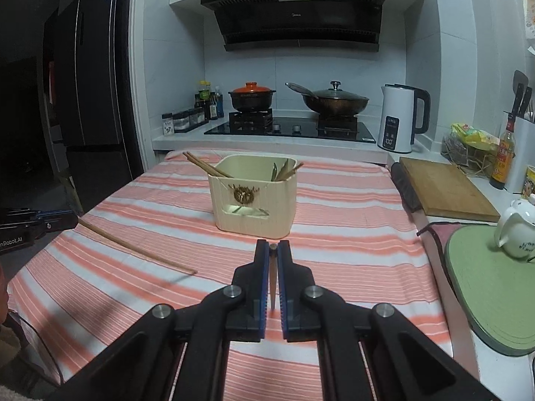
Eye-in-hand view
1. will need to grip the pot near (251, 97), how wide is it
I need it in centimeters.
20.2 cm
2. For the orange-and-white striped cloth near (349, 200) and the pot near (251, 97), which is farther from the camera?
the pot
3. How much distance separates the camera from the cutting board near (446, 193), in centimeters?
41.5 cm
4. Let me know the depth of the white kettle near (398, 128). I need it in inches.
27.3 in
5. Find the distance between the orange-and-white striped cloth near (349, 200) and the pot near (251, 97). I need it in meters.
0.721 m
